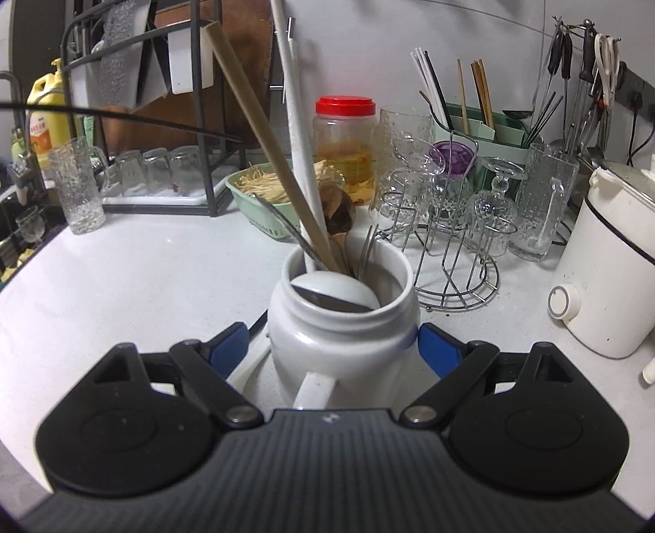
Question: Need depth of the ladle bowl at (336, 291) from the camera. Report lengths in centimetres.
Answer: 13.7 cm

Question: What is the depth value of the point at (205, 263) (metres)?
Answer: 0.349 m

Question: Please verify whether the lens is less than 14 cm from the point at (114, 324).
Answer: No

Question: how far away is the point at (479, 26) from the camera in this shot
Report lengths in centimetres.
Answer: 35.6 cm

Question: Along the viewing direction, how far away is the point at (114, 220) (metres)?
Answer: 0.431 m

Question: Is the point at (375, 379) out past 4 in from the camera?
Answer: Yes

